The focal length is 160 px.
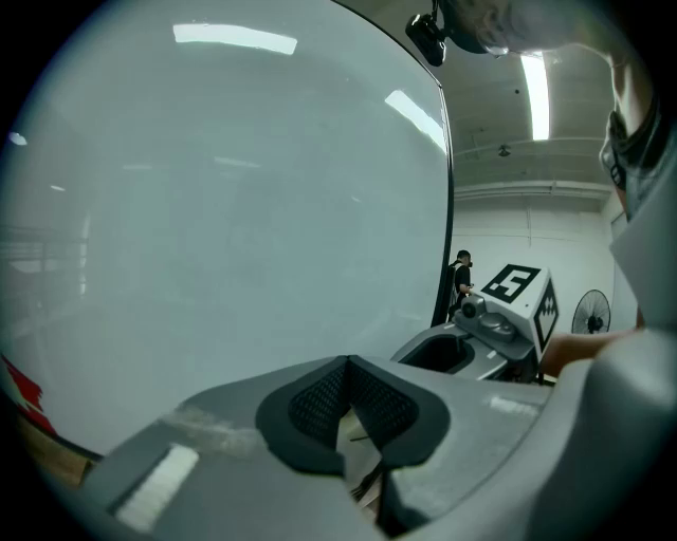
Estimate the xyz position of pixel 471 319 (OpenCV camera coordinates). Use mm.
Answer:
(142, 51, 143)

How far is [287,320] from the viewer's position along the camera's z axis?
14.0 centimetres

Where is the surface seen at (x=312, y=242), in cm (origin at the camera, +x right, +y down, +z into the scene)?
(-2.7, -2.8, 14.4)

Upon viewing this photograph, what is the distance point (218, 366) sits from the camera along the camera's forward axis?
0.108 metres

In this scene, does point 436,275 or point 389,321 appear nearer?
point 389,321

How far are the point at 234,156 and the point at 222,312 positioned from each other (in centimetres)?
12.6

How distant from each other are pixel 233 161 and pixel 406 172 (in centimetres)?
21.8

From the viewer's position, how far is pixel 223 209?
0.101 meters

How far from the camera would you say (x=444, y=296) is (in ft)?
0.921

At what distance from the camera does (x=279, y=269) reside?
0.431 ft

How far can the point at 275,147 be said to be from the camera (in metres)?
0.112

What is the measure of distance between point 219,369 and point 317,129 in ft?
0.810

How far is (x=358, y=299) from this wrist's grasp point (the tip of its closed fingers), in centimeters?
7.6

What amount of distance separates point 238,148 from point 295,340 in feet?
0.590

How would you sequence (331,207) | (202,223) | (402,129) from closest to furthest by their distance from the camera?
(202,223)
(331,207)
(402,129)

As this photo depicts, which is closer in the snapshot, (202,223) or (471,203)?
(202,223)

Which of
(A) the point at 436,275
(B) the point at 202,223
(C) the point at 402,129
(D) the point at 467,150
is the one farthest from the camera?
(D) the point at 467,150

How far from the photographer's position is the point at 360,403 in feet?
0.267

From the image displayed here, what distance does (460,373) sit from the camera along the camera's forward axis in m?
0.104

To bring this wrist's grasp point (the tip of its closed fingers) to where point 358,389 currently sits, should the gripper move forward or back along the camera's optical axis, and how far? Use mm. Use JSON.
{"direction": "back", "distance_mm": 25}

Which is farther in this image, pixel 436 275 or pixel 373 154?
pixel 436 275

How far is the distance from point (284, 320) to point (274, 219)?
0.090 m

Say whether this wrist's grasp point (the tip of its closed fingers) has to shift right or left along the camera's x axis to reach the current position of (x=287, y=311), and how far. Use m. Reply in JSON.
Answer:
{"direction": "left", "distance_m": 0.058}

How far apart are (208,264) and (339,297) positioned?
4.81 inches

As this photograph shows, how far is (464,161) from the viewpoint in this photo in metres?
1.892

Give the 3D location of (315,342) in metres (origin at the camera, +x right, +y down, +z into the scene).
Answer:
(-0.027, 0.074, 0.159)

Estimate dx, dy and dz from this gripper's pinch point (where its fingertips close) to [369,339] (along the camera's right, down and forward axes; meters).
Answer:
(0.029, 0.035, 0.091)
